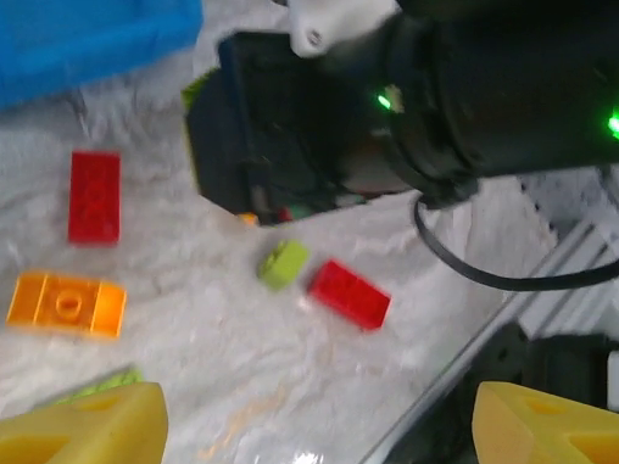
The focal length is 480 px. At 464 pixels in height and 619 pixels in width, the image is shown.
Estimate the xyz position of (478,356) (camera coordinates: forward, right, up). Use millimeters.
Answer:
(446, 158, -116)

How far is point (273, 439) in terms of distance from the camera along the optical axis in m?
0.34

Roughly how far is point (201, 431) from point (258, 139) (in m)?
0.24

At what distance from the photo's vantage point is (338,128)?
157 mm

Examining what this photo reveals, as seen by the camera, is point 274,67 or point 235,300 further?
point 235,300

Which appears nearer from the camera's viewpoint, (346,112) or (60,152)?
(346,112)

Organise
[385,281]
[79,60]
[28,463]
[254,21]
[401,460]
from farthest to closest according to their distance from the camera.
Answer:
[254,21] > [385,281] > [401,460] > [79,60] > [28,463]

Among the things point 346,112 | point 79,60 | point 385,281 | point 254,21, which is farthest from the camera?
point 254,21

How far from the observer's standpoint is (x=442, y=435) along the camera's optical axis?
39.4 cm

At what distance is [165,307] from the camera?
0.34m

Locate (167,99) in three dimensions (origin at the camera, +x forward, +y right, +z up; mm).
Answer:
(401, -120, 112)

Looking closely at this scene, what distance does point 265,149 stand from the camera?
16.2cm

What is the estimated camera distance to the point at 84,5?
39.4 cm

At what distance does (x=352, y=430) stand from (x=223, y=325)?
130 millimetres

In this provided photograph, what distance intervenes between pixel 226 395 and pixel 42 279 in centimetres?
14.5

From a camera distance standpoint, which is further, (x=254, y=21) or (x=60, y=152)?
(x=254, y=21)

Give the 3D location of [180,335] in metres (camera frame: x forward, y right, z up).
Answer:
(0.341, -0.092, -0.074)

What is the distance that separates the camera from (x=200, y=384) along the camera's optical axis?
0.34 meters

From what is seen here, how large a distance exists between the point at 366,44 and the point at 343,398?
29.8cm

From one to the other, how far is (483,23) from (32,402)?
315mm

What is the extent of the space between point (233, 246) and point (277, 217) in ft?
0.70

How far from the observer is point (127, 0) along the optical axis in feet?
1.34

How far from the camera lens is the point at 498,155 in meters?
0.12
